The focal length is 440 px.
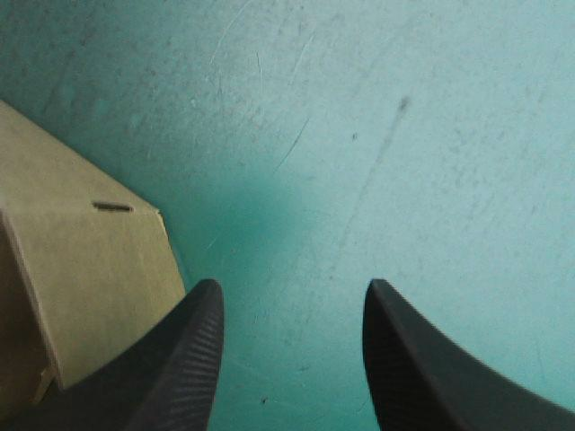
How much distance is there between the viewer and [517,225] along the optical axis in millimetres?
295

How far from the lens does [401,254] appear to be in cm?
29.0

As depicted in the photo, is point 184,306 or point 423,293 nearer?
point 184,306

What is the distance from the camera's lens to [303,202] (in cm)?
28.2

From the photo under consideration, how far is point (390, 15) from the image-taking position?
0.278 meters

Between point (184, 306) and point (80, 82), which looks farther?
point (80, 82)

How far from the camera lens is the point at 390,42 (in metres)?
0.280

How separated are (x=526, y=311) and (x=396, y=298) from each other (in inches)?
9.62

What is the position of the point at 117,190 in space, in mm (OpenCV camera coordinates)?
(-93, -2, 245)

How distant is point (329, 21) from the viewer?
10.85 inches

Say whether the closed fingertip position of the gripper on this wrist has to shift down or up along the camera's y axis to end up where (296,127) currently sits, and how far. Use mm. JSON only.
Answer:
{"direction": "up", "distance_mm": 75}

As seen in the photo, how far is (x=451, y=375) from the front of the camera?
0.075 meters

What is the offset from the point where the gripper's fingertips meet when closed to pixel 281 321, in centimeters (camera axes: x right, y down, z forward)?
(-0.4, 4.9, 16.3)

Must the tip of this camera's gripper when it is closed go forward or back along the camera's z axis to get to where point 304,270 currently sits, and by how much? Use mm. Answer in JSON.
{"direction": "forward", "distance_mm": 162}

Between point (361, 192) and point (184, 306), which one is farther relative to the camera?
point (361, 192)

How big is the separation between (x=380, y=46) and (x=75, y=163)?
0.192 m

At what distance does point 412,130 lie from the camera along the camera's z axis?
0.934 ft

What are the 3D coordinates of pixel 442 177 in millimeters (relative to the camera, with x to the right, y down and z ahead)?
(101, -11, 289)

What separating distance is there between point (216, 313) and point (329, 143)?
0.612 feet

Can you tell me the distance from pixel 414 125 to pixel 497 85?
0.194 ft

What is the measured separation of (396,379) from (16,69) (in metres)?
0.273

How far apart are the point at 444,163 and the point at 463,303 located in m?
0.093

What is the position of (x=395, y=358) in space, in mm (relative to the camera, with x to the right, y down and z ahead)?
(23, 34, 92)

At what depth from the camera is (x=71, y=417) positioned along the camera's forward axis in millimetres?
61

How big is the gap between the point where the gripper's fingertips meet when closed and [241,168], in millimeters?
165
